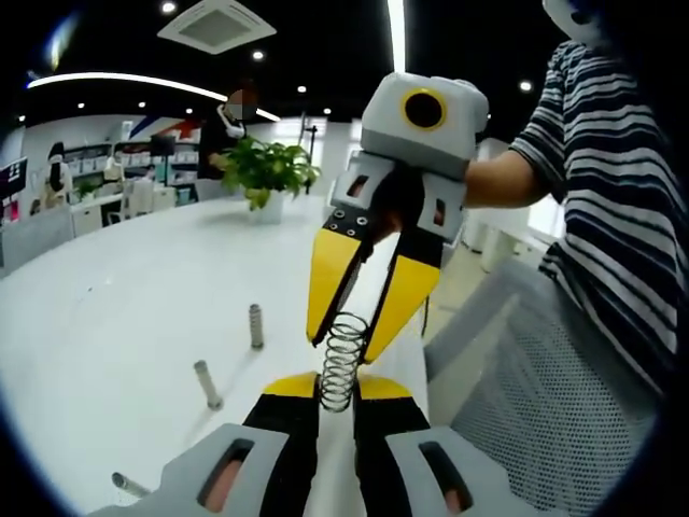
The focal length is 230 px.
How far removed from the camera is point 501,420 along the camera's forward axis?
0.461 feet

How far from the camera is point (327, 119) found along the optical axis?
418.3 centimetres

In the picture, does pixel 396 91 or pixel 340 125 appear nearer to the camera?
pixel 396 91

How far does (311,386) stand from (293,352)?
0.568ft

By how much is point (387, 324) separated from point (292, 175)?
0.786m

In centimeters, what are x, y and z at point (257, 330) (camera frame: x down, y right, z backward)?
(7.1, -9.4, -23.8)

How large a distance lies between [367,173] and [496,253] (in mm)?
3738

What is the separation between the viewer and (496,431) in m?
0.135

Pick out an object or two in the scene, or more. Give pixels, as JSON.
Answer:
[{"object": "spring", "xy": [342, 361]}]

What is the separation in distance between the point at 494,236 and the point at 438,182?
382.8 cm

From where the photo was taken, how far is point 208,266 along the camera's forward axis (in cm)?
42.0

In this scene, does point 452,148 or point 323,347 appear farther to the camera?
point 323,347

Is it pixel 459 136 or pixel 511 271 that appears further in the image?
pixel 511 271

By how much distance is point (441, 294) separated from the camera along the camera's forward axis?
7.405ft

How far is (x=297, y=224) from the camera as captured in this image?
0.845m

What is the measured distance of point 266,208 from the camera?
0.770 metres

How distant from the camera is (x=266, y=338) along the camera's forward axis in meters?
0.263

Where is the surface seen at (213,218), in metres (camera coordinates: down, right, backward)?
(-0.203, -0.530, -0.826)
